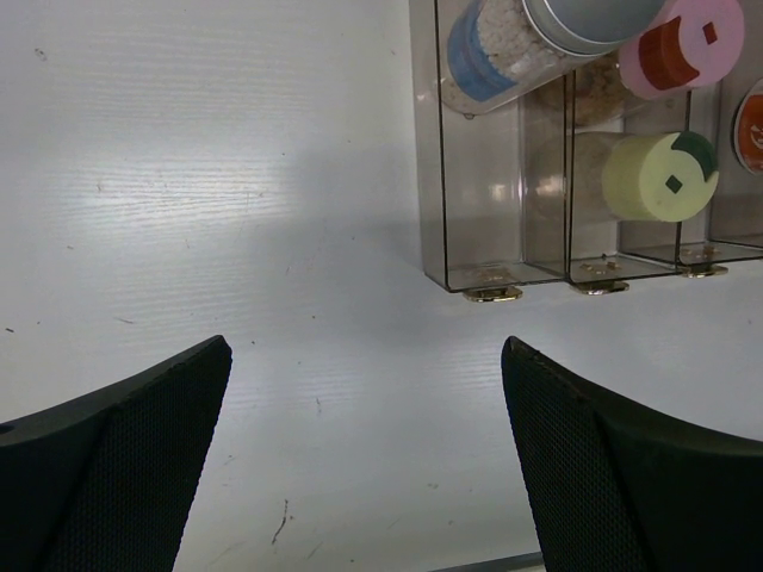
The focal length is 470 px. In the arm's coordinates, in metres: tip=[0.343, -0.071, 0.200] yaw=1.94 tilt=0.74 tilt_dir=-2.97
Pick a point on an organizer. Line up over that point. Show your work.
Organizer: at (507, 227)
Where the gripper would land: (326, 271)
Error right in the picture ~ 0.133 m
Error up in the picture ~ 0.033 m
Picture right, in the arm's axes = (cos(yaw), sin(yaw)) = (cos(1.94), sin(1.94)) = (-0.361, 0.933)
Picture up, in the arm's axes = (-sin(yaw), cos(yaw)) = (-0.933, -0.361)
Move = error right * picture right + error up * picture up = 0.133 * (-0.361, 0.933) + 0.033 * (-0.933, -0.361) = (-0.079, 0.112) m
Goal = tip + move = (0.343, -0.071) + (-0.079, 0.112) = (0.264, 0.041) m
Length of the move = sqrt((-0.079)**2 + 0.112**2) = 0.137 m
Already lined up (within 0.02 m)? 0.137 >= 0.02, so no
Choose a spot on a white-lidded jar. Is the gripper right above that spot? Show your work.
White-lidded jar: at (509, 47)
Where the gripper would land: (326, 271)
Error right in the picture ~ 0.075 m
Error up in the picture ~ 0.117 m
Picture right, in the arm's axes = (cos(yaw), sin(yaw)) = (cos(1.94), sin(1.94)) = (-0.361, 0.933)
Picture up, in the arm's axes = (-sin(yaw), cos(yaw)) = (-0.933, -0.361)
Move = error right * picture right + error up * picture up = 0.075 * (-0.361, 0.933) + 0.117 * (-0.933, -0.361) = (-0.136, 0.028) m
Goal = tip + move = (0.343, -0.071) + (-0.136, 0.028) = (0.207, -0.043) m
Length of the move = sqrt((-0.136)**2 + 0.028**2) = 0.139 m
Lined up (within 0.02 m)? 0.139 >= 0.02, so no
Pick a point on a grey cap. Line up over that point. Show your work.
Grey cap: at (581, 26)
Where the gripper would land: (326, 271)
Error right in the picture ~ 0.087 m
Error up in the picture ~ 0.112 m
Picture right, in the arm's axes = (cos(yaw), sin(yaw)) = (cos(1.94), sin(1.94)) = (-0.361, 0.933)
Picture up, in the arm's axes = (-sin(yaw), cos(yaw)) = (-0.933, -0.361)
Move = error right * picture right + error up * picture up = 0.087 * (-0.361, 0.933) + 0.112 * (-0.933, -0.361) = (-0.136, 0.041) m
Goal = tip + move = (0.343, -0.071) + (-0.136, 0.041) = (0.207, -0.030) m
Length of the move = sqrt((-0.136)**2 + 0.041**2) = 0.142 m
Already lined up (within 0.02 m)? 0.142 >= 0.02, so no
